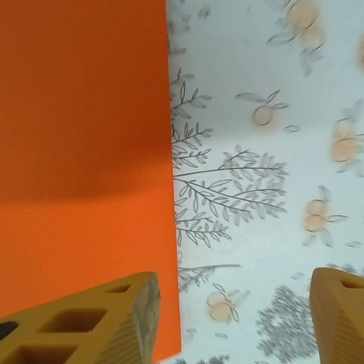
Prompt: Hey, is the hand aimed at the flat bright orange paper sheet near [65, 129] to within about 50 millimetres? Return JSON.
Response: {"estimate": false}

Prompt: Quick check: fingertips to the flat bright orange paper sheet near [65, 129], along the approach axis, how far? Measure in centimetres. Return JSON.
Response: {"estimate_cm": 4.0}

